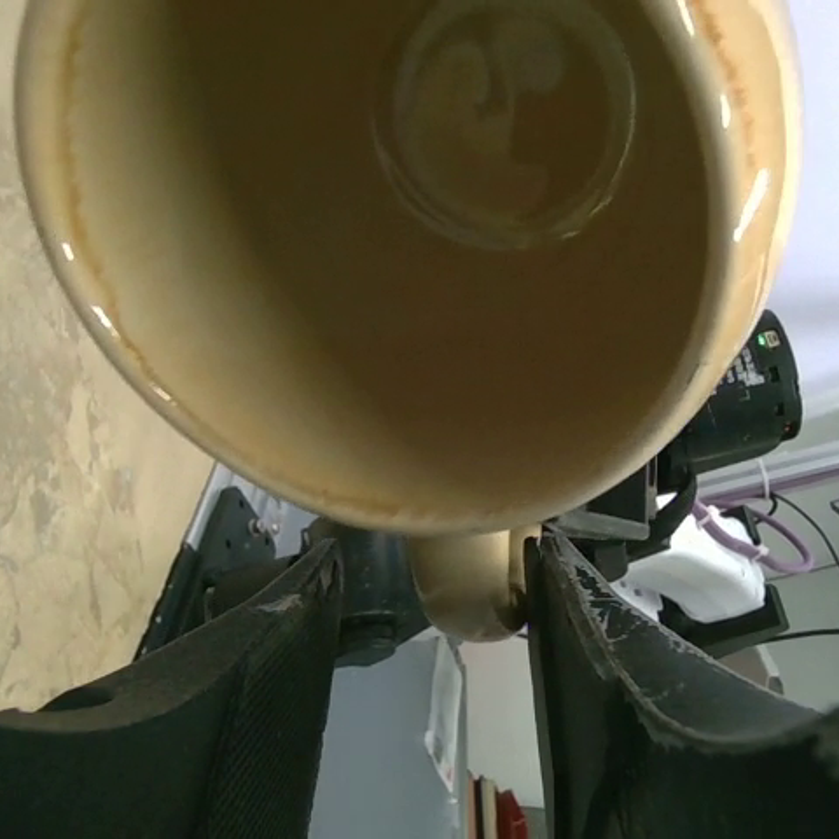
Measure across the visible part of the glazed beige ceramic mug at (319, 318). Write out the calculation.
Physical span ≈ 8.1 cm
Edge pixels: (84, 318), (755, 318)
Apparent span = 755 - 84 = 671 px
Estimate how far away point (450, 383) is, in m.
0.12
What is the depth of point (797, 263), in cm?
73.0
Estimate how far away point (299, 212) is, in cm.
12.5
